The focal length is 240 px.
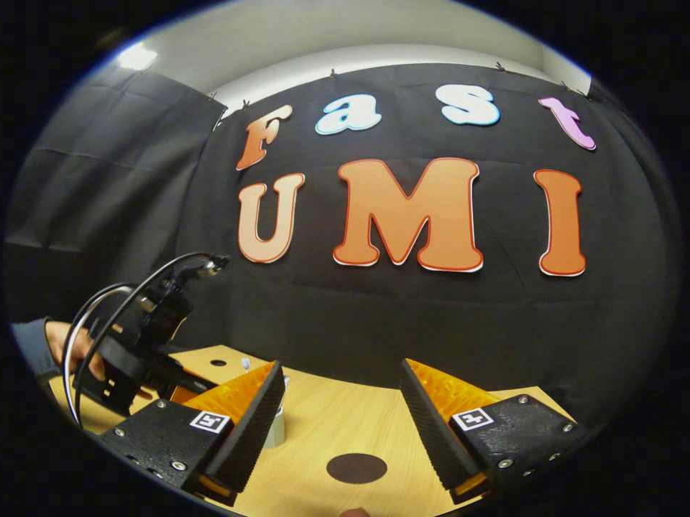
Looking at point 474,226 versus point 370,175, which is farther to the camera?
point 370,175

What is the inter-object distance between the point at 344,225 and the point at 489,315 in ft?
1.39

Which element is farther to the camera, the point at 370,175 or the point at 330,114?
the point at 330,114

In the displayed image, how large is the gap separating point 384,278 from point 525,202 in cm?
40.0

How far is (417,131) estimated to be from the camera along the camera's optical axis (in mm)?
511

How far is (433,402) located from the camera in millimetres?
84

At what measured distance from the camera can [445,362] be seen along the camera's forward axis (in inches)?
17.59

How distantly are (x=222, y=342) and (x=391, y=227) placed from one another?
682mm

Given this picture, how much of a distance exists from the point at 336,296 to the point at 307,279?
97mm

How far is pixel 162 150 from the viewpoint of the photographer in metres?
0.63

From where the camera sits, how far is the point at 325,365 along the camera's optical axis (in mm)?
560

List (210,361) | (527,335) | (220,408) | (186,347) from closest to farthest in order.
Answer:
1. (220,408)
2. (527,335)
3. (210,361)
4. (186,347)

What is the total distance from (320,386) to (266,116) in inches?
44.36

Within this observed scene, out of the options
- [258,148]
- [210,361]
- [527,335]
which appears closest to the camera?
[527,335]

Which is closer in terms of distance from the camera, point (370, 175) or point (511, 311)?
point (511, 311)

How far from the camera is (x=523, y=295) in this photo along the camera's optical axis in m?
0.39

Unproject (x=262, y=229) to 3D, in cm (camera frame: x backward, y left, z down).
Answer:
(-68.1, 25.8, -10.5)

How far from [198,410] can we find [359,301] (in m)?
0.49

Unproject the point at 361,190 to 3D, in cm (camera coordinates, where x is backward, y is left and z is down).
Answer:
(-55.6, -4.2, -19.5)

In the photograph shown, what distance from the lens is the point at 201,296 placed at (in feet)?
2.17

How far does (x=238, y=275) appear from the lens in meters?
0.70

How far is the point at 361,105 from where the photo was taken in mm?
588

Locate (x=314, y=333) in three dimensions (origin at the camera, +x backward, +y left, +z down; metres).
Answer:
(-0.581, 0.081, 0.229)
